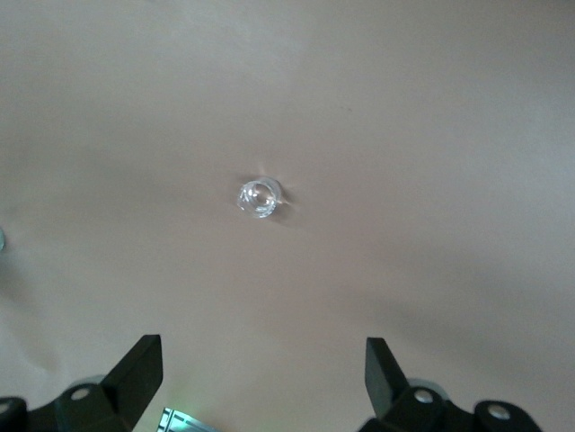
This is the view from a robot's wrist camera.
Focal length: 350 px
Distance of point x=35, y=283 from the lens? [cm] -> 61.5
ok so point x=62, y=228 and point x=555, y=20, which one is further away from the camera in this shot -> point x=62, y=228
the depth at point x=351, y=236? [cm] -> 49.0
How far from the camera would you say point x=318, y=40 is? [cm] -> 43.8
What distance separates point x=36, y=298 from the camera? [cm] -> 62.2
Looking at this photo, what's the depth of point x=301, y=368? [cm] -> 55.6
